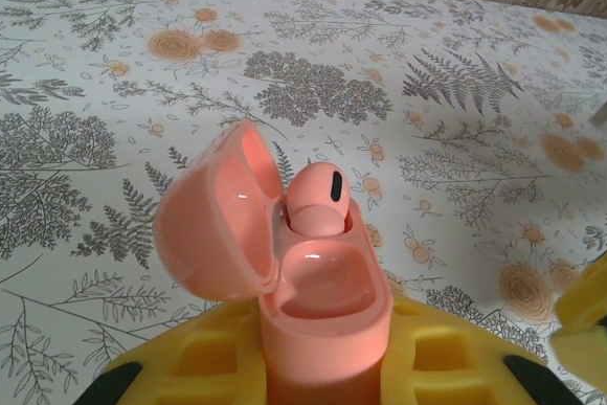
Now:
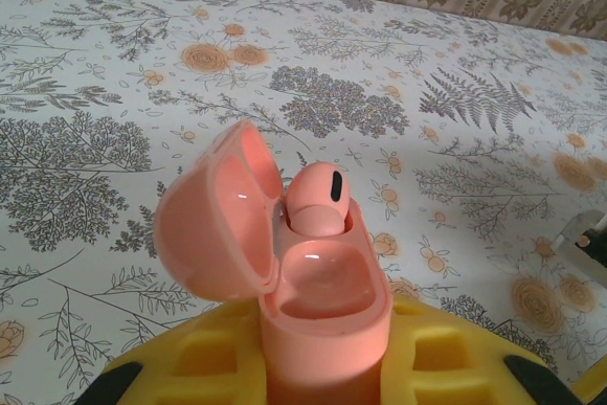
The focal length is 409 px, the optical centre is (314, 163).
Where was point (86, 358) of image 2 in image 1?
[44, 373]
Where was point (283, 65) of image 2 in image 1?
[258, 50]
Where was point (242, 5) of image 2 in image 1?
out of view
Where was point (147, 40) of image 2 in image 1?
[111, 28]
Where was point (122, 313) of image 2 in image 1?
[85, 322]
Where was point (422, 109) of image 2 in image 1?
[405, 92]
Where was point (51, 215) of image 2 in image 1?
[6, 219]
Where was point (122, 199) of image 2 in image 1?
[85, 199]
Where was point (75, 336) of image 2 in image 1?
[32, 350]
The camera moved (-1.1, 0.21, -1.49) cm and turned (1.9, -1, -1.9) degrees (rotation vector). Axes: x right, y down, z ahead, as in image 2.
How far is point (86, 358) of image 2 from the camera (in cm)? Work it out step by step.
Same point in image 1: (44, 373)
Lens distortion: small
With the camera's turn undone = (44, 373) rotated by (-1.9, 1, 1.9) degrees = (43, 379)
Parallax in x = 43 − 86 = -43 px
Pixels from centre = 43 − 314 = -271 px
Depth = (focal length × move right − pixels from centre × move ahead) ÷ parallax = (409 × (-1.1) − (-271) × (-1.49)) ÷ (-43) = (-449.9 − 403.79) ÷ (-43) = -853.69 ÷ (-43) = 19.9 cm
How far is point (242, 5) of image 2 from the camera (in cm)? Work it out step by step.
Same point in image 1: out of view, so can't triangulate
Depth by eye ≈ 42.8 cm
